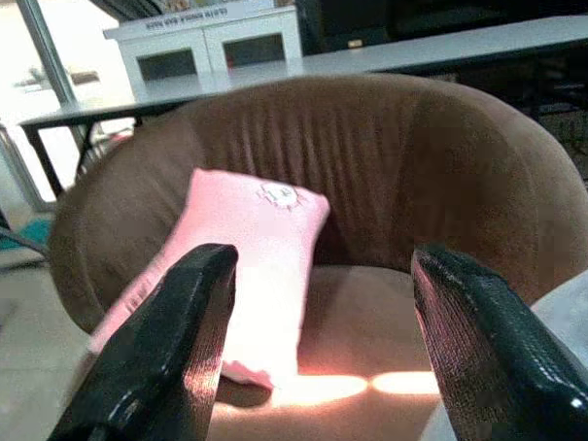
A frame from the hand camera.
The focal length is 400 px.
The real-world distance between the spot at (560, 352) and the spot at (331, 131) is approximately 75 centimetres.
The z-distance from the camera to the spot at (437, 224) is 67 centimetres.
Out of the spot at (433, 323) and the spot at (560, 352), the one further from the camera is the spot at (433, 323).
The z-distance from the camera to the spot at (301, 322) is 59 centimetres.
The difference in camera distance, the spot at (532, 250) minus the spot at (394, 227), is -22 centimetres.
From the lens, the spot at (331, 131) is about 79 centimetres away.
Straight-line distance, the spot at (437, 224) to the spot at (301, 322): 29 centimetres.
